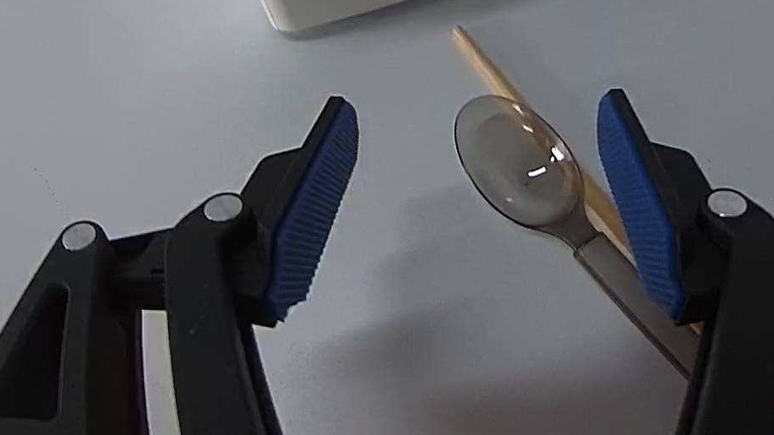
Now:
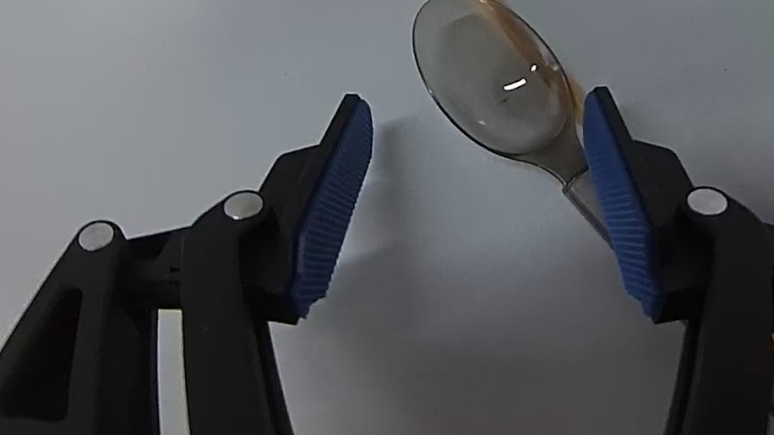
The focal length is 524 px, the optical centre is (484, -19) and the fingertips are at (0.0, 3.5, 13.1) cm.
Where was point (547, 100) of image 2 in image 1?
[563, 183]
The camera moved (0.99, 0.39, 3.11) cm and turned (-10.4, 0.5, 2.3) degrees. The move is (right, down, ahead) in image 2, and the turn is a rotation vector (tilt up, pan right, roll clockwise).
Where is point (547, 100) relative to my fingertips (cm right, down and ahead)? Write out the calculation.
In image 1: (563, 183)
Lens distortion: too large to triangulate
Depth by eye: about 14.6 cm
Right of the camera = (x - centre x) * depth / focal length = (547 - 484) * 14.6 / 524 = 1.8 cm
Down from the camera = (y - centre y) * depth / focal length = (100 - (-19)) * 14.6 / 524 = 3.3 cm
Offset = (right, down, depth) - fingertips = (1.8, 3.3, 14.6) - (0.0, 3.5, 13.1) = (1.8, -0.2, 1.5) cm
If I closed now, would that point be between the fingertips? maybe
